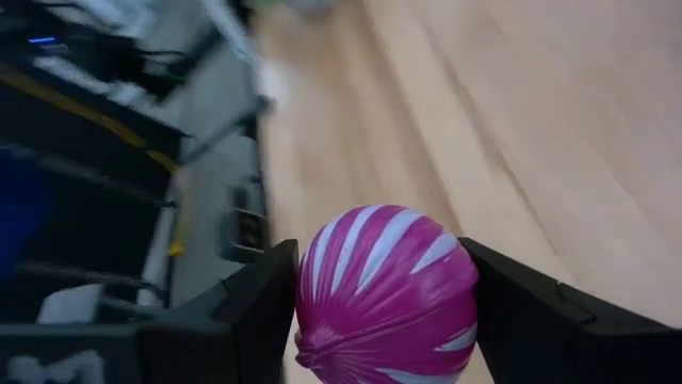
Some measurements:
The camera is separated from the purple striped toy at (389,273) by 8cm.
